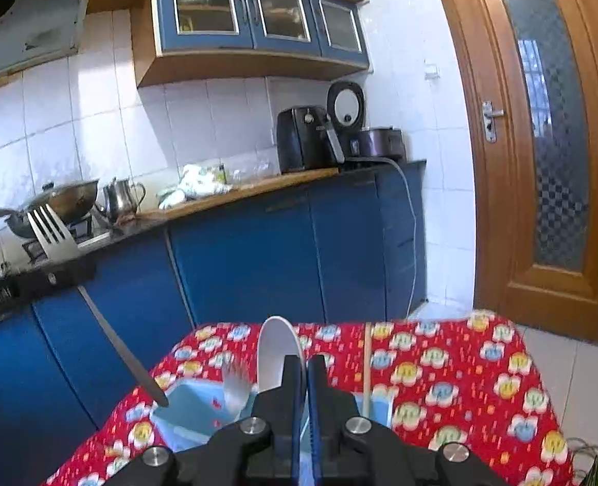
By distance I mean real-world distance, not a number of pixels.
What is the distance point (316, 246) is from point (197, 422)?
0.832 meters

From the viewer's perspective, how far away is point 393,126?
1510 millimetres

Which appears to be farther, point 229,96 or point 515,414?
point 229,96

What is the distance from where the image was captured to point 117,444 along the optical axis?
0.977 feet

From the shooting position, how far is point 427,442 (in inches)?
9.77

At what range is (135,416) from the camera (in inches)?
13.42

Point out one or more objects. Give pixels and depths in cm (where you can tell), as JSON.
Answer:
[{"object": "chopstick", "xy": [366, 369]}, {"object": "fork", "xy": [51, 235]}, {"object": "light blue utensil box", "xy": [187, 415], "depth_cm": 24.9}, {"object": "white spoon", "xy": [276, 354]}]

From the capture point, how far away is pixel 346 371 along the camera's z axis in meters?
0.389

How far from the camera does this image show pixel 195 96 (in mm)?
1217

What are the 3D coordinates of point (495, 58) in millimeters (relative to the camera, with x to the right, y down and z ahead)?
(820, -824, 982)

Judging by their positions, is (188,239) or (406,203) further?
(406,203)

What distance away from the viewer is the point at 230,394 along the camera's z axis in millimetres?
240

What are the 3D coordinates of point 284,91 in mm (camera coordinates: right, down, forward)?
(-75, -788, 1499)

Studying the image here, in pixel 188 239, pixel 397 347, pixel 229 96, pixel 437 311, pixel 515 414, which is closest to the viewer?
pixel 515 414

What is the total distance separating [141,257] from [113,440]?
45.9 cm

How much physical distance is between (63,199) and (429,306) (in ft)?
5.621

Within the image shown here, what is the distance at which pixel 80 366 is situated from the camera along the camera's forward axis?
0.582m

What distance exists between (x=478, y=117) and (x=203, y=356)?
54.27 inches
